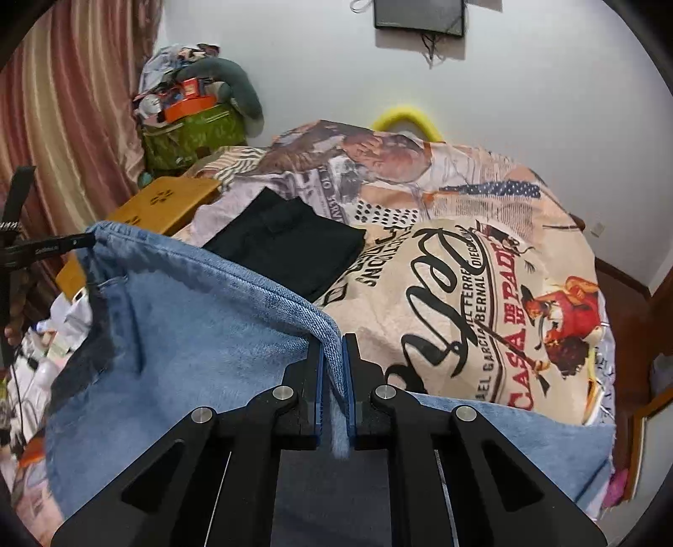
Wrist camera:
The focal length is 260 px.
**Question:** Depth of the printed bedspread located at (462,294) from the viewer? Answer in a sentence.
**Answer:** From the lens, the printed bedspread located at (462,294) is about 24.6 centimetres away.

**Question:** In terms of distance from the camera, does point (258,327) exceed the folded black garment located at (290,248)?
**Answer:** no

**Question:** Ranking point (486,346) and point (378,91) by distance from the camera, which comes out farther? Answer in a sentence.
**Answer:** Comparing point (486,346) with point (378,91), the object at greater depth is point (378,91).

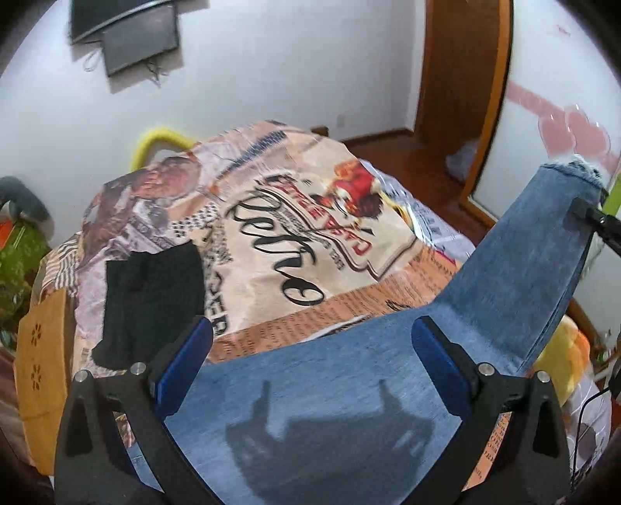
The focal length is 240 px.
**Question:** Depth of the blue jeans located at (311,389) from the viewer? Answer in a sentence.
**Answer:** From the lens, the blue jeans located at (311,389) is about 20.0 centimetres away.

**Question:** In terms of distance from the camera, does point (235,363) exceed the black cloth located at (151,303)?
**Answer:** no

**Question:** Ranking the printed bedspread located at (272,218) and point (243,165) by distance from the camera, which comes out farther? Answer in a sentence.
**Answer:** Comparing the printed bedspread located at (272,218) with point (243,165), the object at greater depth is point (243,165).

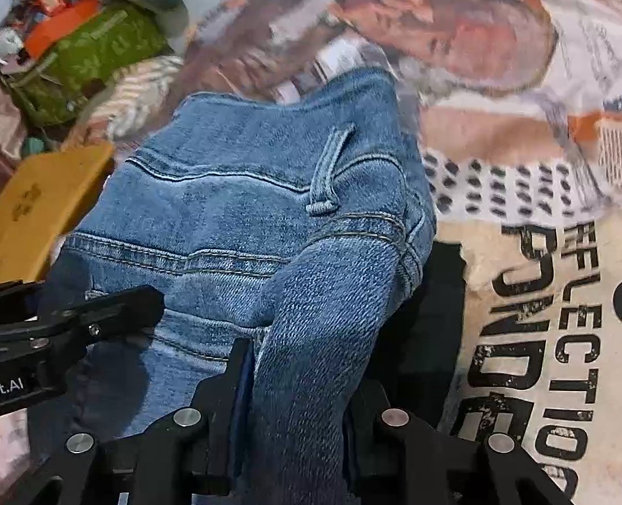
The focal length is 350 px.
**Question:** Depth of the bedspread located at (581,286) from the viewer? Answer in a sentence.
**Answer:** From the lens, the bedspread located at (581,286) is about 13.0 centimetres away.

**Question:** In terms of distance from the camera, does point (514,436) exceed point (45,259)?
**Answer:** no

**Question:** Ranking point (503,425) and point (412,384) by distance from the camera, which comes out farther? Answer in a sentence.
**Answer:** Comparing point (503,425) with point (412,384), the object at greater depth is point (412,384).

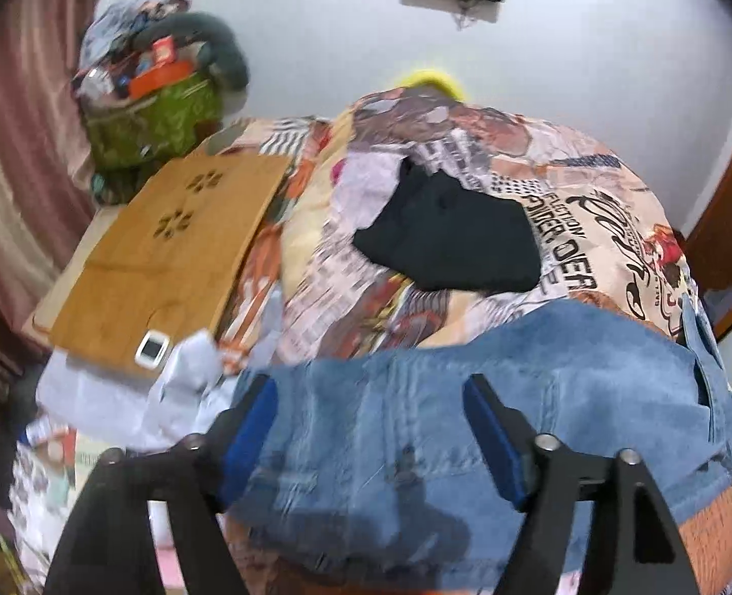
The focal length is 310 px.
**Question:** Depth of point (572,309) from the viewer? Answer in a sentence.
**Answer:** From the lens, point (572,309) is about 26.8 centimetres away.

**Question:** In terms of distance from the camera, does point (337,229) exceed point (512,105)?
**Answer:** no

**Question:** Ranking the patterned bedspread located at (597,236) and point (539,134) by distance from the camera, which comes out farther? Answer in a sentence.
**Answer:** Comparing the patterned bedspread located at (597,236) with point (539,134), the object at greater depth is point (539,134).

